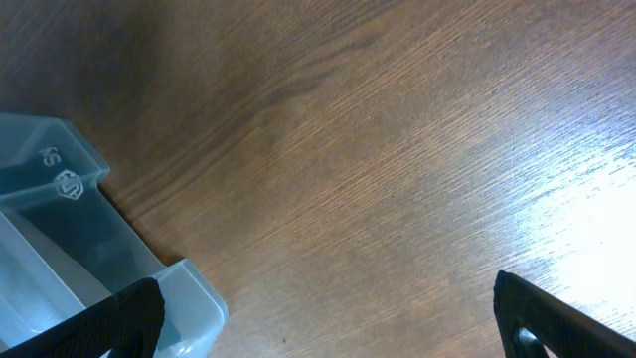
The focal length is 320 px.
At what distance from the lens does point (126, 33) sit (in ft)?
0.852

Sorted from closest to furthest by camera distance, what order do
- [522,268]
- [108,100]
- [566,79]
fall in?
[566,79] → [522,268] → [108,100]

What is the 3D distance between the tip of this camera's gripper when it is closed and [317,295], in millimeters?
186

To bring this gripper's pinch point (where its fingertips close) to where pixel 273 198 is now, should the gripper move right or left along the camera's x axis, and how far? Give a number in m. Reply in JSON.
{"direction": "left", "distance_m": 0.033}

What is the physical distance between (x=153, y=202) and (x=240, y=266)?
0.096 metres

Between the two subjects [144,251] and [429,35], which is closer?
[429,35]

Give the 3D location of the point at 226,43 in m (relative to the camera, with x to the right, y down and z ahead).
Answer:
(-0.068, -0.103, 0.245)

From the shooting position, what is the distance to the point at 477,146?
8.80 inches

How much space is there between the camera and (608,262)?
22.0 centimetres

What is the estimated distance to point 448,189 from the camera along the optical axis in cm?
23.3

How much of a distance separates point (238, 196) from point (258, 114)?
6.9 cm

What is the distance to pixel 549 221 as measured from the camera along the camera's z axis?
22.3 cm

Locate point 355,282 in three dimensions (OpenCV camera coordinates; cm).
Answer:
(3.3, 8.5, 26.1)

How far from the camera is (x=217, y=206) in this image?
0.894 feet

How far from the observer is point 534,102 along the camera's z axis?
21.2 cm

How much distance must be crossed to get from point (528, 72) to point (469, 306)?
0.173m

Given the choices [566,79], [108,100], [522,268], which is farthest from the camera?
[108,100]

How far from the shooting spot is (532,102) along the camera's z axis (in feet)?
0.695

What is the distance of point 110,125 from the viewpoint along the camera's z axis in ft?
0.915

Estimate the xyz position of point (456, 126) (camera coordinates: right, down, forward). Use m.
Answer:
(0.099, -0.036, 0.224)

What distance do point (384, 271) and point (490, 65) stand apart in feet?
0.547

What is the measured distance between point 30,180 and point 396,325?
0.325 m

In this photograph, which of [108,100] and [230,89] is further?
[108,100]

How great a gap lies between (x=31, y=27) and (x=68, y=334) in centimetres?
33.2

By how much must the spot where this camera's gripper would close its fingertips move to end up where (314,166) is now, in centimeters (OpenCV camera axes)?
(0.0, -4.4, 15.5)

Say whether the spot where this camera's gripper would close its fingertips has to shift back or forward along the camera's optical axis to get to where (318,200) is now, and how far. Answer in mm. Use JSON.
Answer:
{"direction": "forward", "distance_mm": 159}

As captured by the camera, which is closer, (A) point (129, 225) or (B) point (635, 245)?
(B) point (635, 245)
